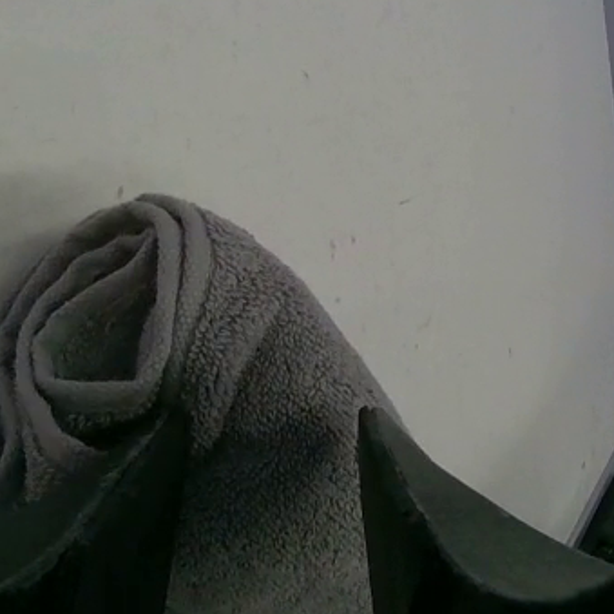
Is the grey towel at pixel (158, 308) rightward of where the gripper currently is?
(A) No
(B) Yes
(A)
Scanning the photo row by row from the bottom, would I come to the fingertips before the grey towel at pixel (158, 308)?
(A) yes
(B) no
(A)
